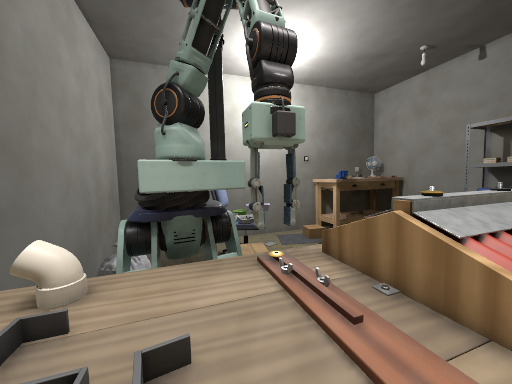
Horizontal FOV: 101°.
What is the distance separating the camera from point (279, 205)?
11.804 ft

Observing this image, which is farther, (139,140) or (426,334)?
(139,140)

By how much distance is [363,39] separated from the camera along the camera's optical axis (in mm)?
2456

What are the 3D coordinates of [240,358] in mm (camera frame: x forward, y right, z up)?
(183, -13, -143)

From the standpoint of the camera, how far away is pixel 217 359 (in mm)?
182

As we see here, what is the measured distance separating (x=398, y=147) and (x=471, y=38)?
1.602 m

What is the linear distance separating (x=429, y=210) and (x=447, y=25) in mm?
3228

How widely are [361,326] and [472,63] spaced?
13.479 feet

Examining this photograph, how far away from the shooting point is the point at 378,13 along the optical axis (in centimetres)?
206.6

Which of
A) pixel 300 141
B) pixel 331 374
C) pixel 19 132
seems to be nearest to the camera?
pixel 331 374

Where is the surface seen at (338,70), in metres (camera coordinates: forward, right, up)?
(3.167, 1.232, 1.815)

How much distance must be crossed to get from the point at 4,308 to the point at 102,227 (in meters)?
2.348

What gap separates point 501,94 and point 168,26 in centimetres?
384.8

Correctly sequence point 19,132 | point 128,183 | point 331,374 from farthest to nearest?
point 128,183 > point 19,132 > point 331,374

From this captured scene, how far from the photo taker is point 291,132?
1.052ft

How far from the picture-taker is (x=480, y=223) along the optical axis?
0.855 feet

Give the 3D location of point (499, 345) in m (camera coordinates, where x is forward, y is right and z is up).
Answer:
(0.190, 0.218, -0.137)

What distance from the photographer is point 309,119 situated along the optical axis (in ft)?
12.115

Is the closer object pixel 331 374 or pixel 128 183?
pixel 331 374

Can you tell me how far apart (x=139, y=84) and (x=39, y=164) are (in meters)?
2.011

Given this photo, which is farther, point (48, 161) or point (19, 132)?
point (48, 161)

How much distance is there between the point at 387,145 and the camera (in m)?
3.920

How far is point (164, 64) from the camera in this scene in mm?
2883
